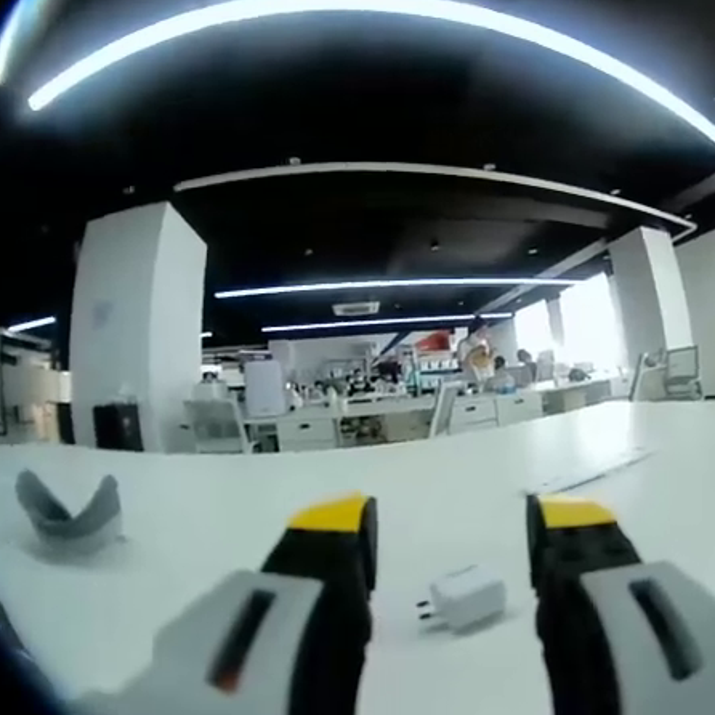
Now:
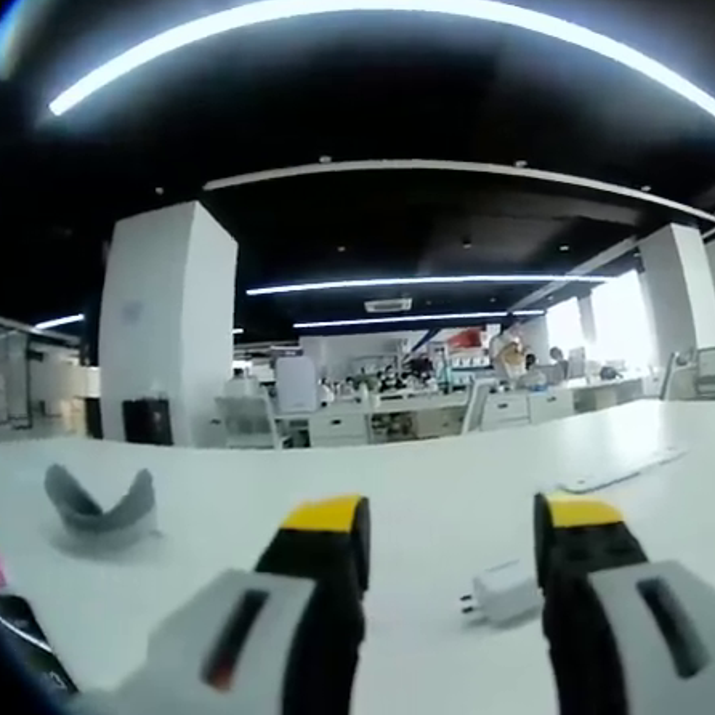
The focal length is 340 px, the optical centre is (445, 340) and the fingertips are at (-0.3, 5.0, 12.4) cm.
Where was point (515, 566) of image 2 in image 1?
[474, 571]
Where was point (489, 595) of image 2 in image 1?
[447, 601]
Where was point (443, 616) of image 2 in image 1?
[404, 622]
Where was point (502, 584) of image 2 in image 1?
[460, 590]
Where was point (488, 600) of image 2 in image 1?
[446, 606]
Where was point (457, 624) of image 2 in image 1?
[414, 630]
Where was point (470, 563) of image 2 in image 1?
[433, 568]
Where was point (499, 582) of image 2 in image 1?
[457, 588]
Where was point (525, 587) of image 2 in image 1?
[485, 593]
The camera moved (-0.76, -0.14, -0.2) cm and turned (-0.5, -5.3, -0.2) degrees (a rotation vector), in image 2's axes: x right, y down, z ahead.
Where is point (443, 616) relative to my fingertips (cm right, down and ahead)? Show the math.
Match in image 1: (404, 622)
Lens distortion: too large to triangulate
Depth by eye ≈ 19.4 cm
Right of the camera ≈ -0.2 cm
Down from the camera ≈ 20.9 cm
Offset = (right, down, depth) - fingertips = (-0.2, 20.9, 19.4) - (-0.3, 5.0, 12.4) = (0.1, 15.9, 7.0) cm
Between the fingers? no
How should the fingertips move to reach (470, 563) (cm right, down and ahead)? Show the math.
Match in image 1: (433, 568)
Lens distortion: too large to triangulate
Depth by eye ≈ 27.7 cm
Right of the camera ≈ 2.4 cm
Down from the camera ≈ 21.6 cm
Offset = (right, down, depth) - fingertips = (2.4, 21.6, 27.7) - (-0.3, 5.0, 12.4) = (2.7, 16.6, 15.3) cm
Between the fingers? no
